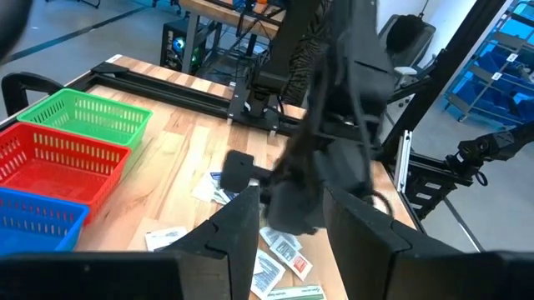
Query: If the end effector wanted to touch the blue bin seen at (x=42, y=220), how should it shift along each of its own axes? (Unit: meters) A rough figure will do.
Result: It's 0.27 m to the left, 0.12 m down and 0.16 m forward in the gripper's frame.
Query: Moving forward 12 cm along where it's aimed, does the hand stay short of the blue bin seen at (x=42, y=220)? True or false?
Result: true
